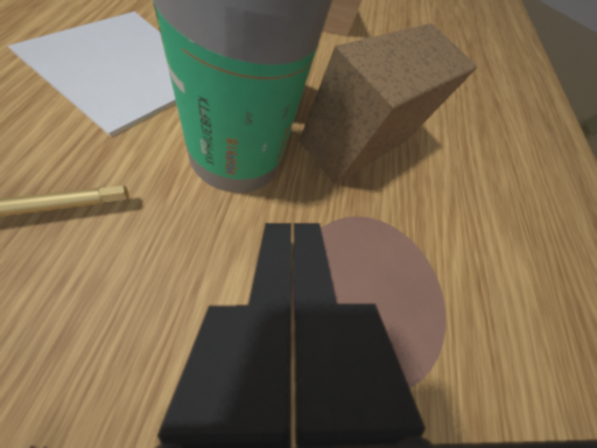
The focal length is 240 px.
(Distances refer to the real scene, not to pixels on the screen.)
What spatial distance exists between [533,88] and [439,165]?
267 mm

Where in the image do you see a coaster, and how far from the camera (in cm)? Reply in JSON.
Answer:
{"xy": [391, 284], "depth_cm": 14.2}

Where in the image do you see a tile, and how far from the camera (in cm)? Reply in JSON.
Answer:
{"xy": [105, 69], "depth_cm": 14.8}

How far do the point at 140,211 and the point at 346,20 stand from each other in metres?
0.255

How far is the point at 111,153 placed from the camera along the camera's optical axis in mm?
132

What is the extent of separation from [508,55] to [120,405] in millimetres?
552

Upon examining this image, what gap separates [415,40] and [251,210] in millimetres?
137

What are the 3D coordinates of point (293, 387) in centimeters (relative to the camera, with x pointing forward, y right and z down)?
(11.2, -0.2, 7.7)

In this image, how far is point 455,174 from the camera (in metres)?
0.206

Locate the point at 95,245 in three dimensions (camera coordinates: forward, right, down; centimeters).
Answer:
(11.2, -9.6, 1.0)

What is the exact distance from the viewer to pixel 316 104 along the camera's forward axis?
14.1 cm

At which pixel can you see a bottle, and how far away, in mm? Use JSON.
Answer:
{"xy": [239, 81], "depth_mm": 78}

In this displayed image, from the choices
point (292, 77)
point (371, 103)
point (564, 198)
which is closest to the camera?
point (292, 77)

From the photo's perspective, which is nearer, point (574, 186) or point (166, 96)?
point (166, 96)

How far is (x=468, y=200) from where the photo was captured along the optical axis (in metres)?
0.197

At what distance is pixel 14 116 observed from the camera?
0.412ft

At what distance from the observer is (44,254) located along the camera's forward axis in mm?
106

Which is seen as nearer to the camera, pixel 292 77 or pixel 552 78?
pixel 292 77

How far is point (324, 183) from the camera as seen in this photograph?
0.163m

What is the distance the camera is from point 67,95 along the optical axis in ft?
0.441

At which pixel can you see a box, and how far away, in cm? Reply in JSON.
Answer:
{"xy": [379, 95], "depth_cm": 10.9}
